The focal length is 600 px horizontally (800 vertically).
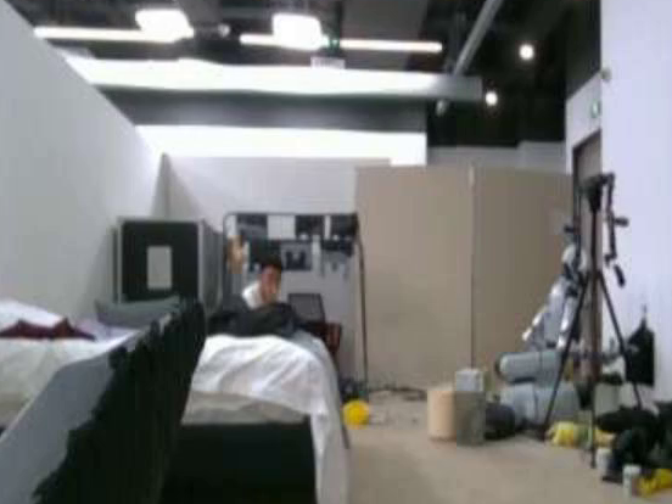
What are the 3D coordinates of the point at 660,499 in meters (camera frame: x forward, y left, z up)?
(2.415, -1.418, -0.809)

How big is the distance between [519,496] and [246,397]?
4.206 ft

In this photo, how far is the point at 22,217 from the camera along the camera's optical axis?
172.45 inches

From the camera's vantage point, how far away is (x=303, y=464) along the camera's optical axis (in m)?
2.18

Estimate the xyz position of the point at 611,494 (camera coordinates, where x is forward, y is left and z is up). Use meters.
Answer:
(2.533, -1.250, -0.824)

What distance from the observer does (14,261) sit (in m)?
4.23

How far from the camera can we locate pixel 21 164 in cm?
443.0

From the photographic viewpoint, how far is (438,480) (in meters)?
2.88

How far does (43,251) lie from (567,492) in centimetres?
388.8

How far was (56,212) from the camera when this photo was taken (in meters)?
4.93

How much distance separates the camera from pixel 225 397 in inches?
85.24

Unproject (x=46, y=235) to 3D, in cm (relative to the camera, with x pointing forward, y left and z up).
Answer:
(472.8, 214.2, 7.6)

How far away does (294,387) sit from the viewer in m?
2.16

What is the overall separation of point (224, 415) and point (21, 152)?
3.02 metres

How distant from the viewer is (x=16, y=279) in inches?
166.85
